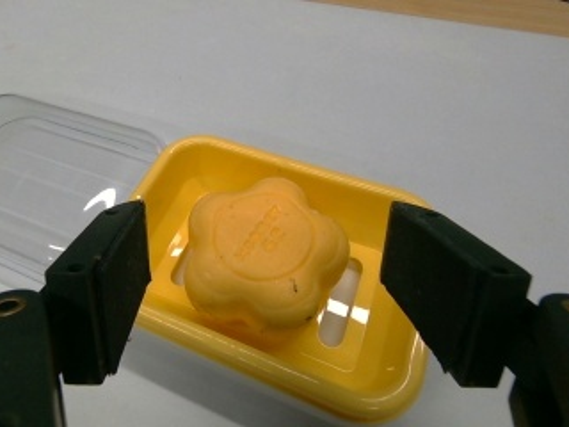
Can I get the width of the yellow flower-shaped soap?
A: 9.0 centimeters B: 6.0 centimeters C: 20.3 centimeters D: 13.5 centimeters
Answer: B
